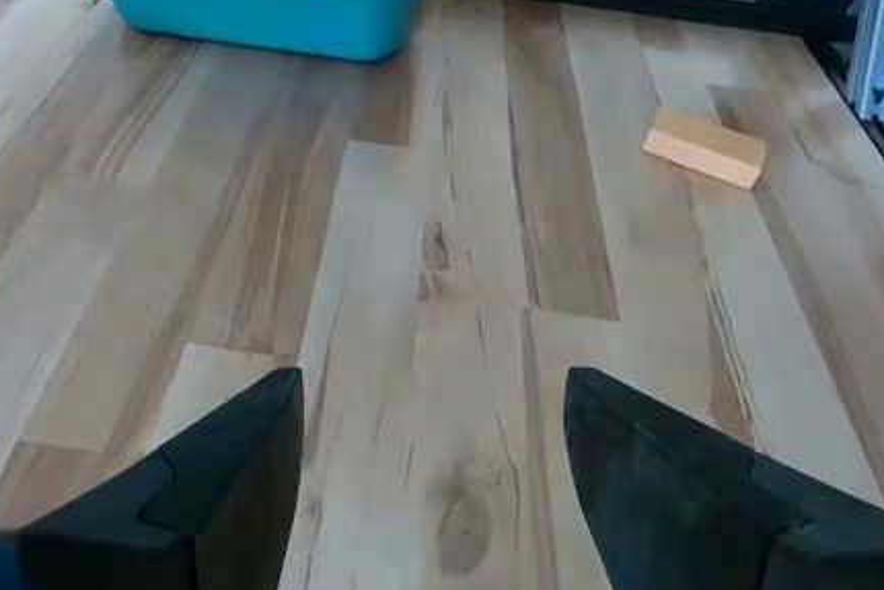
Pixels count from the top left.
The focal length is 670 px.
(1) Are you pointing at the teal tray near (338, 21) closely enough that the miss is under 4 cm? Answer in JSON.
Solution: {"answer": false}
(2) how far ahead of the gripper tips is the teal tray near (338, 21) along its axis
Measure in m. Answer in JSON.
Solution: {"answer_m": 0.293}
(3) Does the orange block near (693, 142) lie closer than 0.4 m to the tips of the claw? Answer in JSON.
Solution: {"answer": true}
